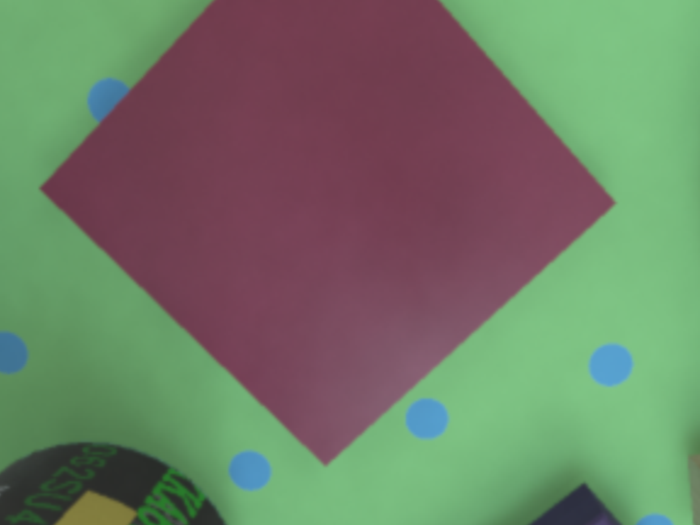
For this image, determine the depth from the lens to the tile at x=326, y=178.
174 mm
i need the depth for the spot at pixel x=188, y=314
180 mm
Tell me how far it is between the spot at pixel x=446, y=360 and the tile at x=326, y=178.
54 mm
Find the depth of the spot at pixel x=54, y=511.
150 mm
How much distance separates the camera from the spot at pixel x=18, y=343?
189 mm
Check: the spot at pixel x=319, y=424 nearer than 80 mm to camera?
no
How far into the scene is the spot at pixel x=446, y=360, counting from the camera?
183 mm
